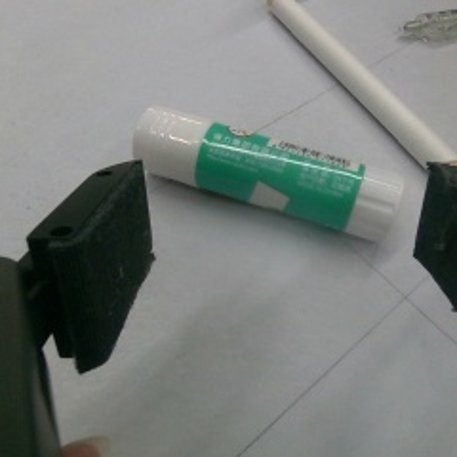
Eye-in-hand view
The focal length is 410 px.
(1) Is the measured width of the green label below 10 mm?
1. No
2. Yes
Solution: 1
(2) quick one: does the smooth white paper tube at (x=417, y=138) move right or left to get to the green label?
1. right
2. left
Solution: 2
